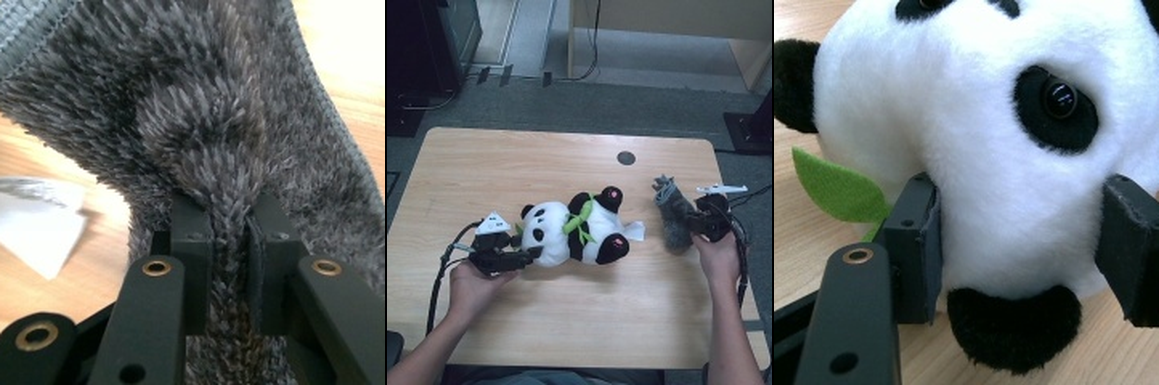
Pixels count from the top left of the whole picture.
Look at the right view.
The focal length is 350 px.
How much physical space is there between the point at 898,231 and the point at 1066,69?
5.2cm

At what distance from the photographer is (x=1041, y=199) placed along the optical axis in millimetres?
82

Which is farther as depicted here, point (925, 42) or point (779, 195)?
point (779, 195)

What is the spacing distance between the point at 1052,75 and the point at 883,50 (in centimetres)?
5.0

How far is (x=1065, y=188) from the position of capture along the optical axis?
83 mm

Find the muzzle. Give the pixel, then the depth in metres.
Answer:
[1019, 217], 0.083 metres

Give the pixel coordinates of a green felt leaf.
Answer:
[838,191]

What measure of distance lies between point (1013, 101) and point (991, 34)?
0.018 metres

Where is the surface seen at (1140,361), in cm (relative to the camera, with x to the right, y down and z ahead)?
(7.6, 7.4, 14.8)

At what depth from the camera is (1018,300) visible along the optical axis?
92mm

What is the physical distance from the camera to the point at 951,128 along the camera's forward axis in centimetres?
8.8

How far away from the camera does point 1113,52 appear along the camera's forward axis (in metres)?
0.078

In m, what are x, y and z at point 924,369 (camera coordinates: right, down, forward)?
(-0.016, 0.066, 0.130)

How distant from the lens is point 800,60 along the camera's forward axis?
111mm

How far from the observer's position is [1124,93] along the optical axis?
0.080m

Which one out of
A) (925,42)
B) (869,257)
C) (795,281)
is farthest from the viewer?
(795,281)

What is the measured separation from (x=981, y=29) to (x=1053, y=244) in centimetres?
5.6

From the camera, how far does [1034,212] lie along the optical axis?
0.272ft

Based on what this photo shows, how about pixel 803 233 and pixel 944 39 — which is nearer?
pixel 944 39
